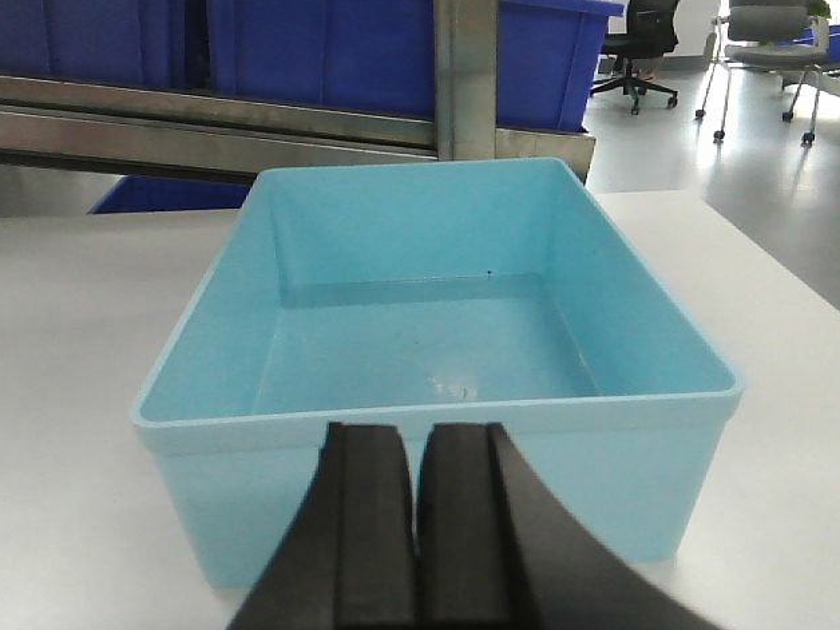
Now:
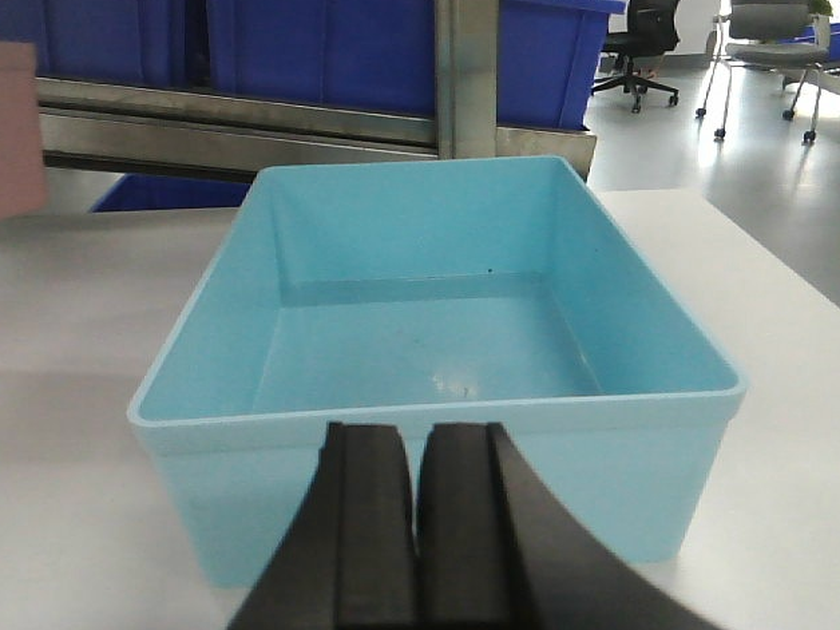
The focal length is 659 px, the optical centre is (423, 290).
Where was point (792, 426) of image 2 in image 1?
[790, 426]
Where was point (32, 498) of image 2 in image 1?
[33, 498]
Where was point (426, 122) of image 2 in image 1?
[425, 124]
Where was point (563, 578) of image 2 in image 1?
on the gripper
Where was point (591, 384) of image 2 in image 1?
[590, 385]
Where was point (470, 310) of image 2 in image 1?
[469, 312]
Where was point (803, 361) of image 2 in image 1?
[801, 362]
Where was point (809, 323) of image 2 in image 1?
[807, 324]
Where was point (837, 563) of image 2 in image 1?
[835, 563]
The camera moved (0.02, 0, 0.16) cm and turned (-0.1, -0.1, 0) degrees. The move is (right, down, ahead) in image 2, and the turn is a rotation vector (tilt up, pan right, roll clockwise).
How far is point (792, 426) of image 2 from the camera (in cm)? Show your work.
Match in image 1: (790, 426)
Lens distortion: small
Without the rotation = (790, 426) rotated by (0.1, 0.1, 0) degrees = (791, 425)
Shift in x = 791 - 792 = -1 px, too small to triangulate
Depth ≈ 40.5 cm
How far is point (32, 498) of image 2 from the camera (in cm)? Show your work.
Match in image 1: (33, 498)
Lens distortion: small
Without the rotation = (33, 498) rotated by (0.1, 0.1, 0) degrees = (35, 497)
Shift in x = 35 - 32 = 3 px, too small to triangulate
Depth ≈ 36.5 cm
